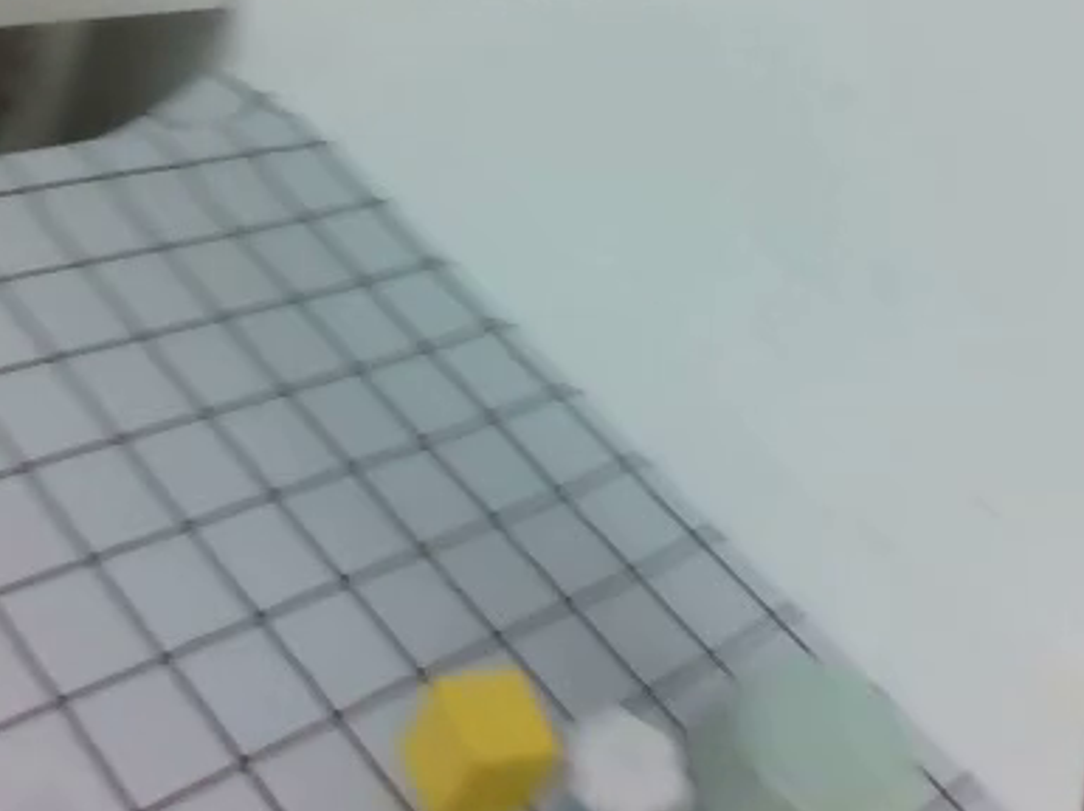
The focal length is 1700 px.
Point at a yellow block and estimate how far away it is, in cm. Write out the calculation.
Position in the image: (480, 747)
Endpoints: (410, 773), (543, 720)
Size in pixels = √((543 − 410)² + (773 − 720)²) = 143 px
True size ≈ 4.3 cm
Distance from the camera = focal length × true size / size in pixels = 1700 × 4.3 / 143 = 51.1 cm
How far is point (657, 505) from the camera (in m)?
0.65
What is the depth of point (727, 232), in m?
0.62
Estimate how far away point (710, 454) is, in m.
0.65
